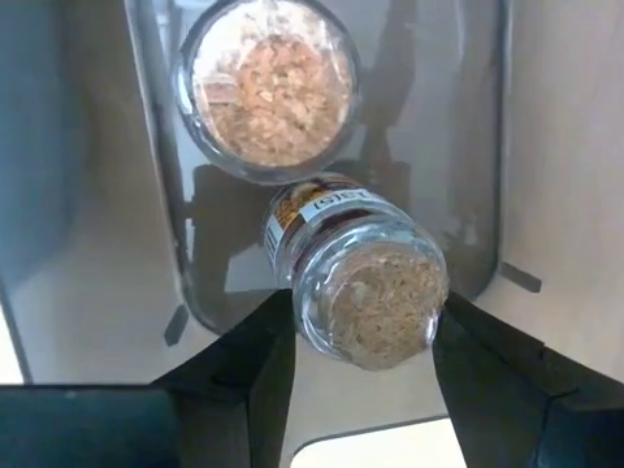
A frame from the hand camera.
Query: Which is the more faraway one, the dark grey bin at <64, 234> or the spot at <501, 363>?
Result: The dark grey bin at <64, 234> is farther.
